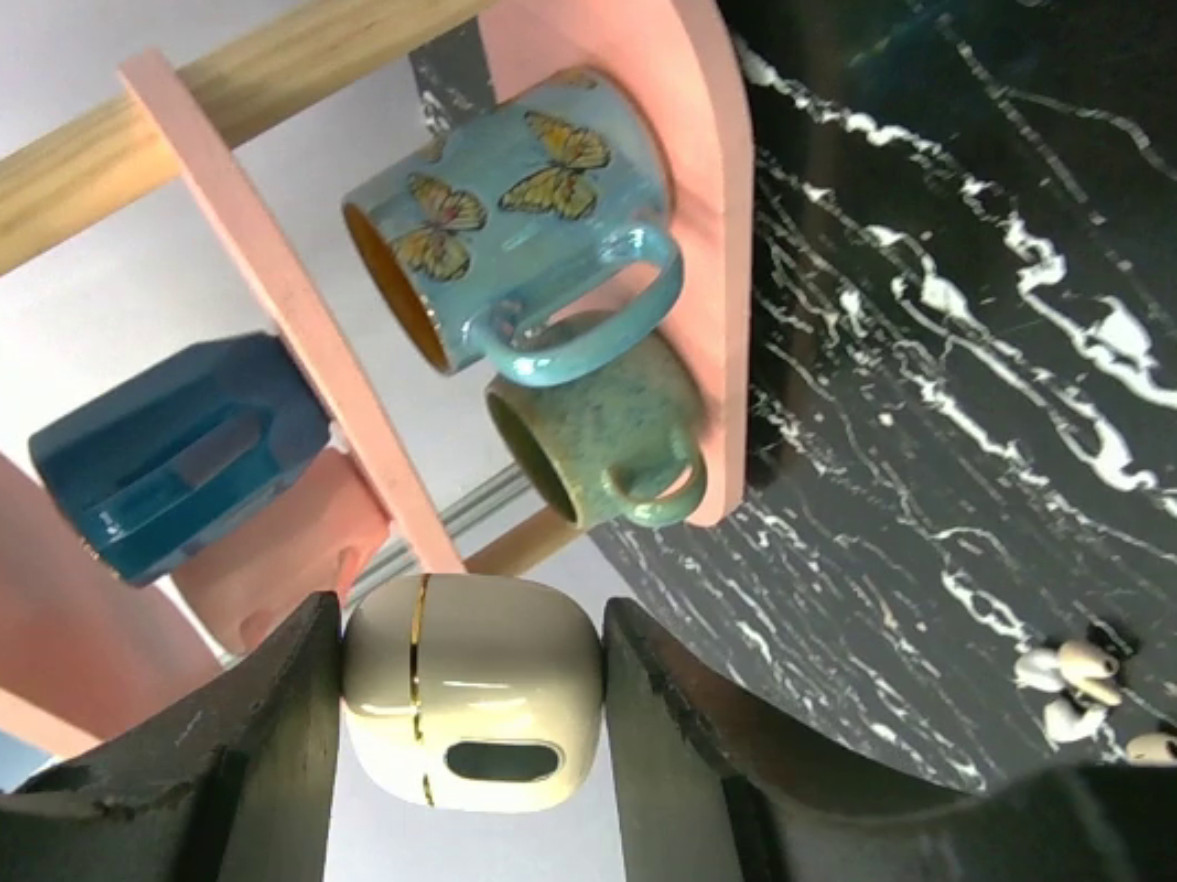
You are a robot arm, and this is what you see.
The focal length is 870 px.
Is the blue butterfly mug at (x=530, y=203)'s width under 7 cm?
No
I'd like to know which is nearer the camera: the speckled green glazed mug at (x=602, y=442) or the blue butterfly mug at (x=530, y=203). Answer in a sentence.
Comparing the speckled green glazed mug at (x=602, y=442) and the blue butterfly mug at (x=530, y=203), the smaller distance from the camera belongs to the blue butterfly mug.
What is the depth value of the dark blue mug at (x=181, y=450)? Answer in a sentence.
From the viewpoint of this photo, the dark blue mug at (x=181, y=450) is 0.331 m away.
